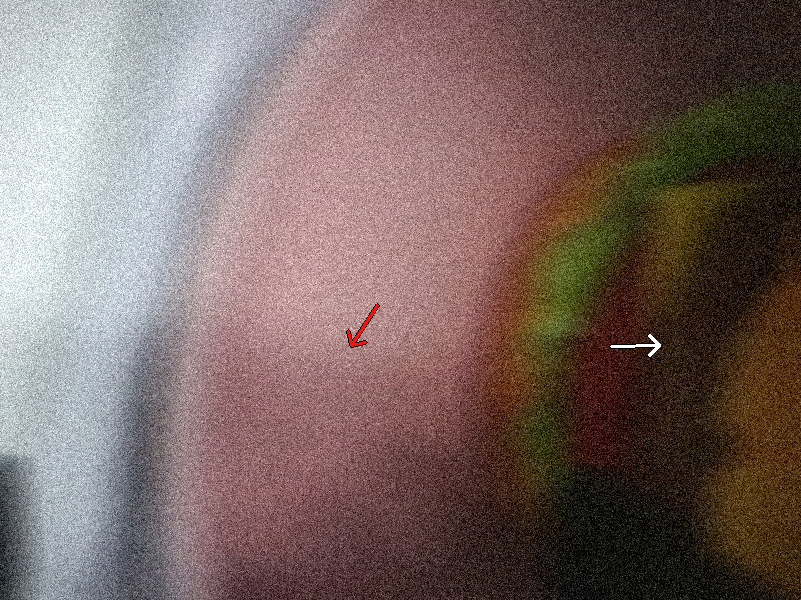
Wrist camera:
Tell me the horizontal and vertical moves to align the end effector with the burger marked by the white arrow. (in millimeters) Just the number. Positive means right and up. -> 62, 9
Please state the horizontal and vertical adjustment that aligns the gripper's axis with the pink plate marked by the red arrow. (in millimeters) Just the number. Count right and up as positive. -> 11, 2
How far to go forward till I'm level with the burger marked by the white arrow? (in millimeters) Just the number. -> 38
